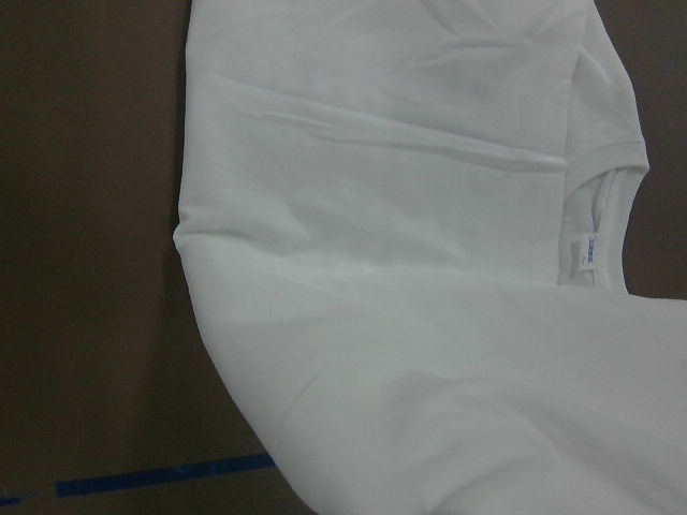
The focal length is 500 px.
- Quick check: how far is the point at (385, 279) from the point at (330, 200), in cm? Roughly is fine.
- 7 centimeters
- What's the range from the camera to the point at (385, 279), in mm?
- 356 millimeters
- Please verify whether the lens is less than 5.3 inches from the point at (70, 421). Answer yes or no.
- no
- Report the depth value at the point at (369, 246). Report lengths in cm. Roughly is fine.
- 36 centimeters
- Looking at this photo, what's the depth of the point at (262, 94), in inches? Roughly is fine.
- 13 inches
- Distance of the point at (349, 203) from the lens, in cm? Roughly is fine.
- 36 centimeters
